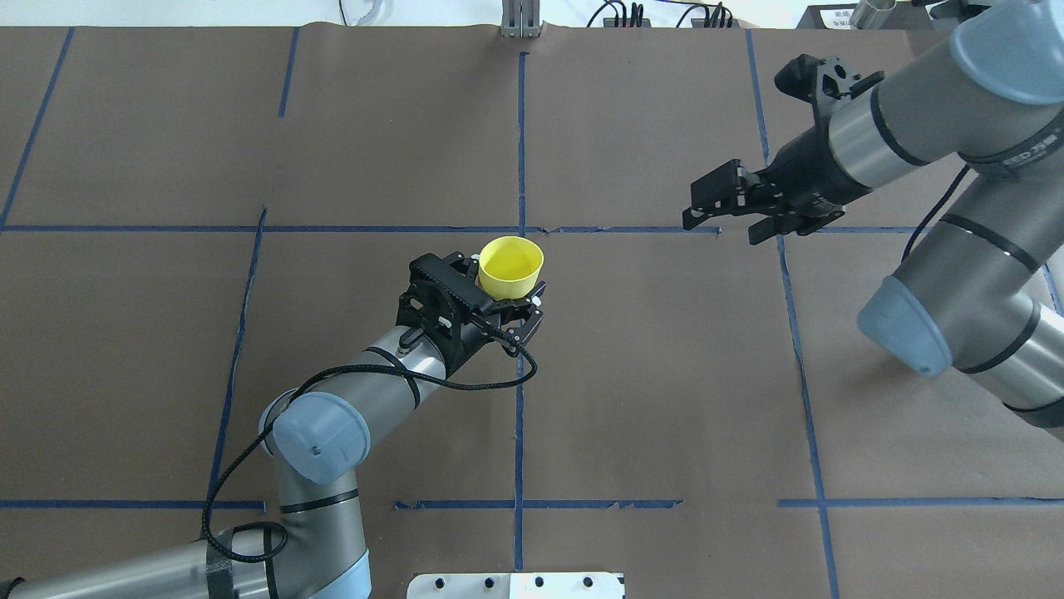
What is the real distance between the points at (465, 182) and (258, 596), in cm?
62.3
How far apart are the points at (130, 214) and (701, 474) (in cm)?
92.7
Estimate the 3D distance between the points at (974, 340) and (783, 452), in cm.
39.1
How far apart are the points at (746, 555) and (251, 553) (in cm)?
57.4
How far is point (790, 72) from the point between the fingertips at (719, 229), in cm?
17.7
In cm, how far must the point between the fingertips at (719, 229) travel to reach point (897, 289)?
21.6
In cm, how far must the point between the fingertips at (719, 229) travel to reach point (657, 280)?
23.0
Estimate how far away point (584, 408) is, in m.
0.799
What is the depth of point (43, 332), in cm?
82.7
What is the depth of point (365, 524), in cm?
74.3
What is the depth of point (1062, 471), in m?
0.775
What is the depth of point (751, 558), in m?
0.737
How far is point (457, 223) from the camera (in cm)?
90.0
